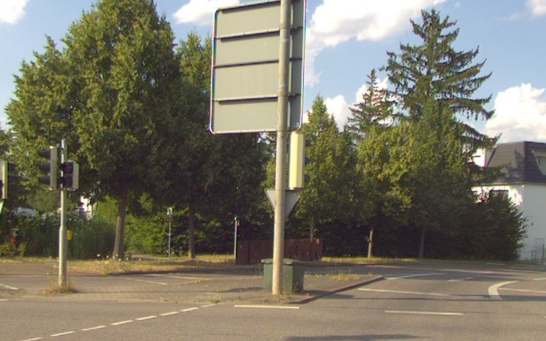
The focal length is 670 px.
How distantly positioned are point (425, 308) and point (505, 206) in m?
40.4

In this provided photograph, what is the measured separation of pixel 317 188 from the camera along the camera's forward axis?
33.5 metres

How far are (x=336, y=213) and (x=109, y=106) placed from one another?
667 inches

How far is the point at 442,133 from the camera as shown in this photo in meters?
45.7

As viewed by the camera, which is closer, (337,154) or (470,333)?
(470,333)

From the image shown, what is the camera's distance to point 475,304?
46.5ft

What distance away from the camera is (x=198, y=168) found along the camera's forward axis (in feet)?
79.7

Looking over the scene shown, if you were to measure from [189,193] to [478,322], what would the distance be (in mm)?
14977

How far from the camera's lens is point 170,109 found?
22265 mm

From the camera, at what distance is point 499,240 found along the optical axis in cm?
5091

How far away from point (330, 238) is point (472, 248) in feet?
44.7

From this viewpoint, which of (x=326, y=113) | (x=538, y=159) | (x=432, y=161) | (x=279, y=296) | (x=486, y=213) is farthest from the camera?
(x=538, y=159)

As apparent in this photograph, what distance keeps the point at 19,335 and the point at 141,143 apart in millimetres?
13705

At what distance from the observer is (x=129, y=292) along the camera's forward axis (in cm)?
1426

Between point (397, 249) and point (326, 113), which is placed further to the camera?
point (397, 249)

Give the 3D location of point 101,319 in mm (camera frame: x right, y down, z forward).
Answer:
(-2694, 2244, 10177)

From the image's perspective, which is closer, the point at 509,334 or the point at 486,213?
the point at 509,334

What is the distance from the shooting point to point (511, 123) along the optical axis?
44395 millimetres

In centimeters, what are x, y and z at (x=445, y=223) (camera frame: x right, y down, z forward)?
(1122, 343, 4512)

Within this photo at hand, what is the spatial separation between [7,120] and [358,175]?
19.5 metres

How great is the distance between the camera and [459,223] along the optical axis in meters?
44.9

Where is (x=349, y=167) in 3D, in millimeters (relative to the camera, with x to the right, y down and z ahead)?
(4056, -135, 36815)

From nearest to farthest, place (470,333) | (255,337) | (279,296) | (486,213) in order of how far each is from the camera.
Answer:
(255,337) → (470,333) → (279,296) → (486,213)
